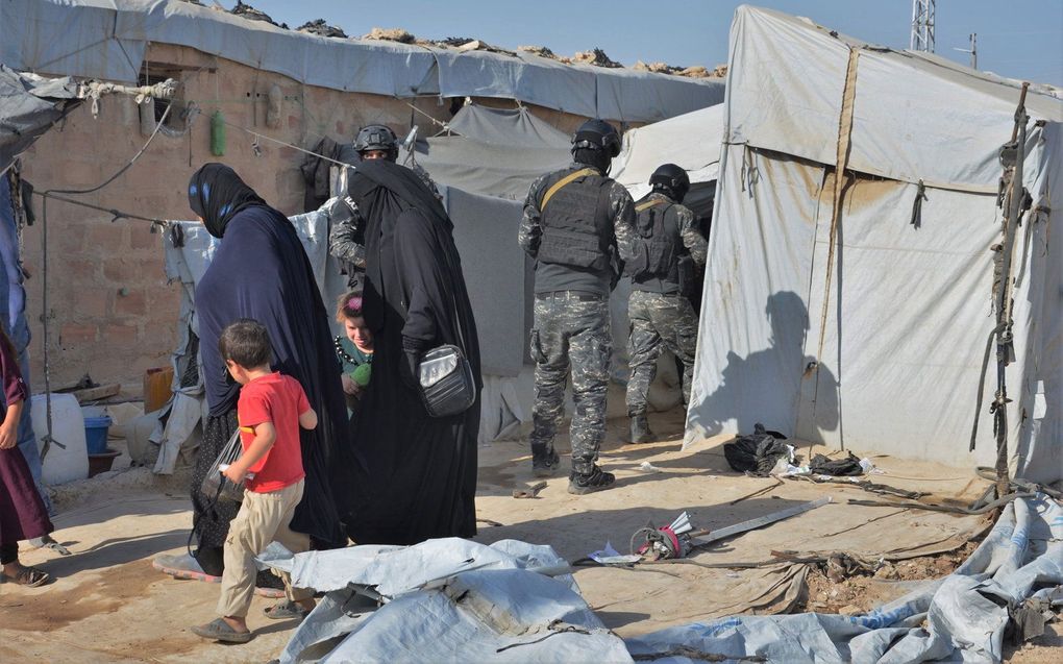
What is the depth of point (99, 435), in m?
6.922
